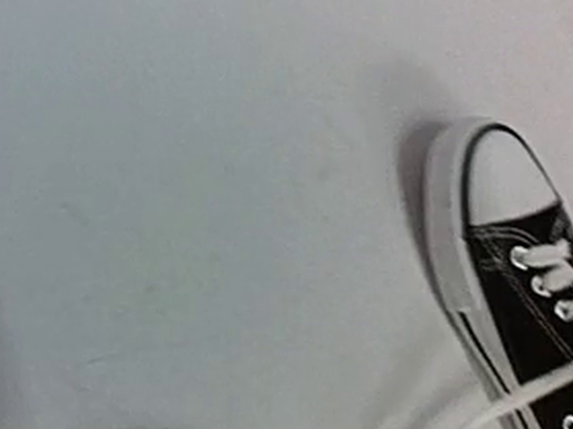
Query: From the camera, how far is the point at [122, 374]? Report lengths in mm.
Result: 251
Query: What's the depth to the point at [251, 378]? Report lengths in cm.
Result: 27.4
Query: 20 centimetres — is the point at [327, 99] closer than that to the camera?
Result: no
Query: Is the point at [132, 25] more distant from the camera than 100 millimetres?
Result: yes
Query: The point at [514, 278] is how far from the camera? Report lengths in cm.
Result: 31.0
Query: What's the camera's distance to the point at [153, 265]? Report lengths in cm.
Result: 27.1
